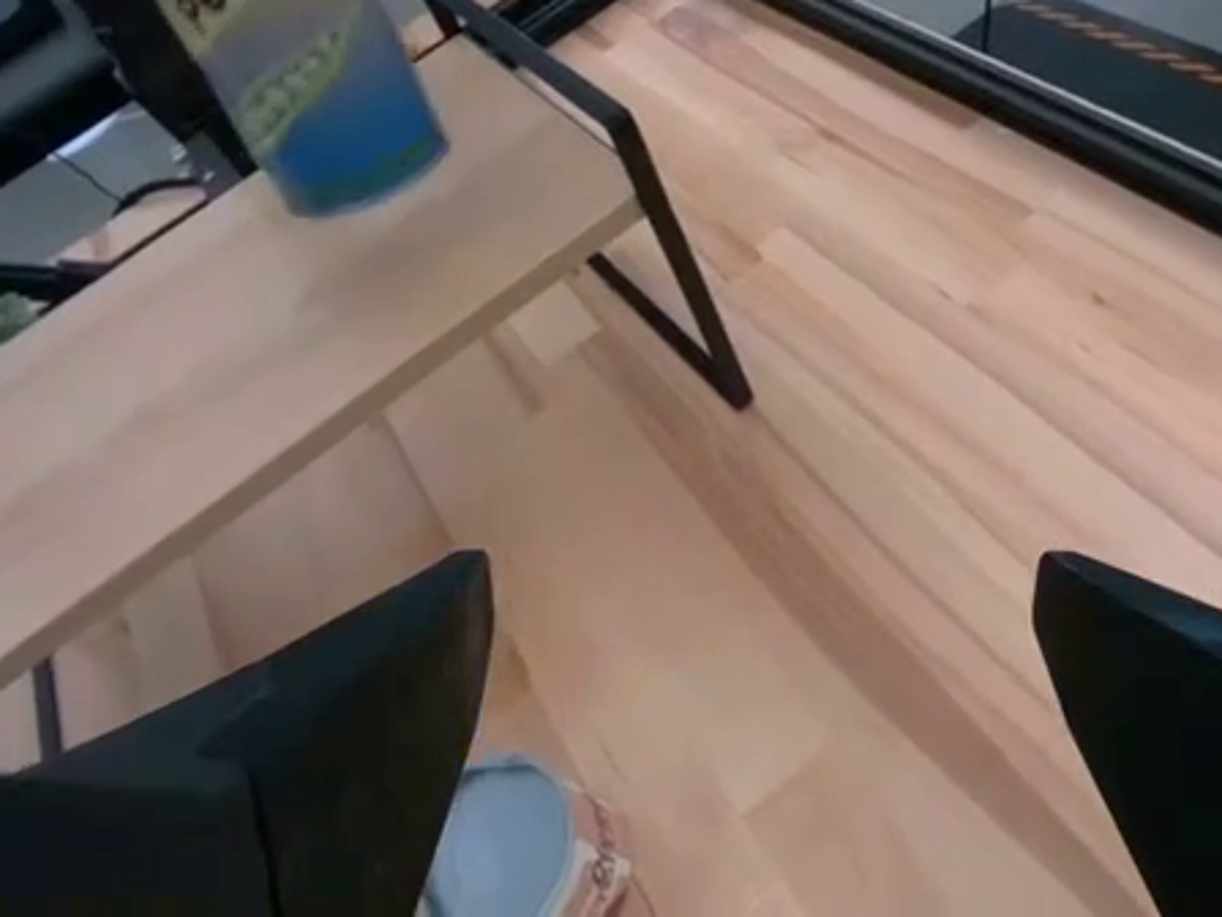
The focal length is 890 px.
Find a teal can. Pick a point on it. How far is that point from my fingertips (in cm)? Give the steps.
Where the fingertips would meet: pixel (779, 582), depth ≈ 10.9 cm
Teal can: pixel (274, 12), depth ≈ 27.7 cm
Ahead = object depth − fingertip depth = 27.7 − 10.9 = 16.8 cm
Right of the fingertips ≈ -14.2 cm
Down from the fingertips ≈ -15.0 cm
Distance = √(ahead² + right² + down²) = √(16.8² + (-14.2)² + (-15.0)²) = 26.6 cm
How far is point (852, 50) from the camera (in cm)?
59.7
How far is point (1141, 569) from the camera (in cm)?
34.9
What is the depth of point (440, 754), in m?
0.089
